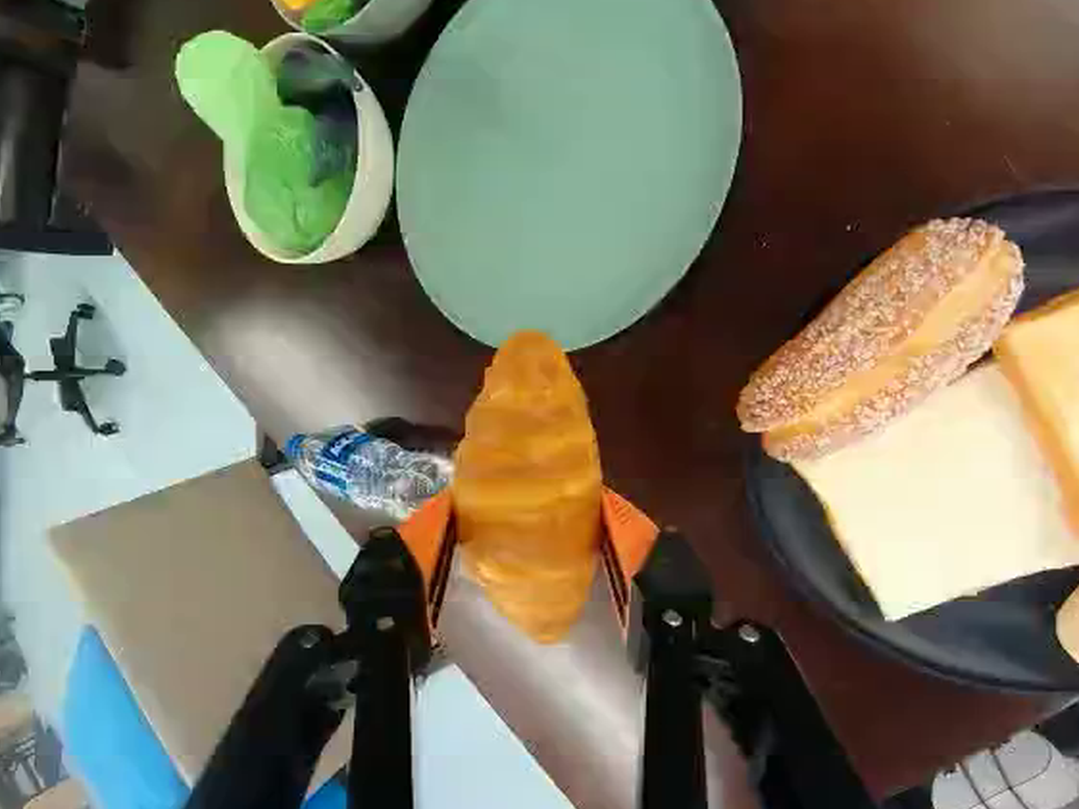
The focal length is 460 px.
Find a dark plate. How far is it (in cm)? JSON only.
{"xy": [989, 638], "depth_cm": 24.5}
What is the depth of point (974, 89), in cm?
21.9
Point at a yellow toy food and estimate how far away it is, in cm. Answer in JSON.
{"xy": [527, 485], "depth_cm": 16.2}
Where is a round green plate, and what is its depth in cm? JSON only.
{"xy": [574, 127], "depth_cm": 31.1}
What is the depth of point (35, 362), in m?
2.730
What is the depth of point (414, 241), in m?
0.373
